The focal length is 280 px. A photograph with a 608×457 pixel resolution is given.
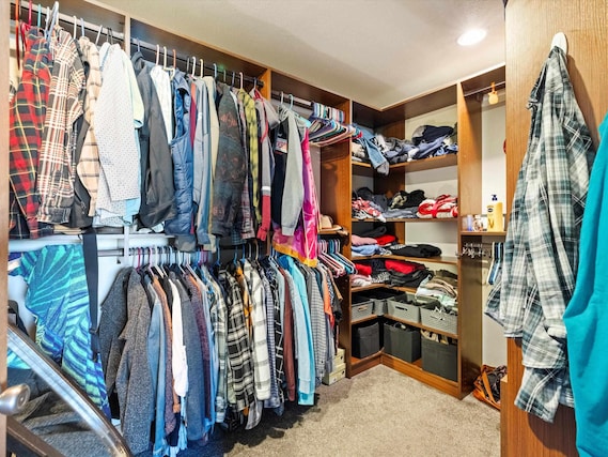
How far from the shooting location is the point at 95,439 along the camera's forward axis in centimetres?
80

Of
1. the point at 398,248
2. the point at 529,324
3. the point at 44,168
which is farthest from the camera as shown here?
the point at 398,248

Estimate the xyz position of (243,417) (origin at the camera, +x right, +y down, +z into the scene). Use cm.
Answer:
(-34, 105, 152)

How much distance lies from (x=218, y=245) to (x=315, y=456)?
1246 mm

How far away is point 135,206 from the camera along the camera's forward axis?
1.16 meters

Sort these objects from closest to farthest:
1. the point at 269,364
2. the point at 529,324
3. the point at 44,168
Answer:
1. the point at 529,324
2. the point at 44,168
3. the point at 269,364

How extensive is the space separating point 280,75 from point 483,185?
6.05 ft

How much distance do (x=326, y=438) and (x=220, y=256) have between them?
1241 millimetres

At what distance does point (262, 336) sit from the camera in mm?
1477

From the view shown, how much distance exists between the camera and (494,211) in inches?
82.2

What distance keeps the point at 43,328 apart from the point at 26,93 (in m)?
0.94

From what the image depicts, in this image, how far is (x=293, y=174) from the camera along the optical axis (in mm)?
1597

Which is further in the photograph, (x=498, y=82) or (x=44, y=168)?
(x=498, y=82)

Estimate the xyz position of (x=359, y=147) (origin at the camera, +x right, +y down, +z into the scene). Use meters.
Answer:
(0.47, -0.70, 2.40)

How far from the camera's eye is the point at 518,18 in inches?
35.8

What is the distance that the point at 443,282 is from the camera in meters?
2.28

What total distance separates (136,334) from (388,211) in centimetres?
218

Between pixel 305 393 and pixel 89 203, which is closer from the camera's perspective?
pixel 89 203

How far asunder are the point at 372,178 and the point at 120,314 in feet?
8.19

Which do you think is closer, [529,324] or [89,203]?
[529,324]

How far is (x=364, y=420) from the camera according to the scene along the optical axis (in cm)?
176

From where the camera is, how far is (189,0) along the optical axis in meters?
1.44

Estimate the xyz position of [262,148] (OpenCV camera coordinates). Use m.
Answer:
(-0.24, -0.45, 1.53)
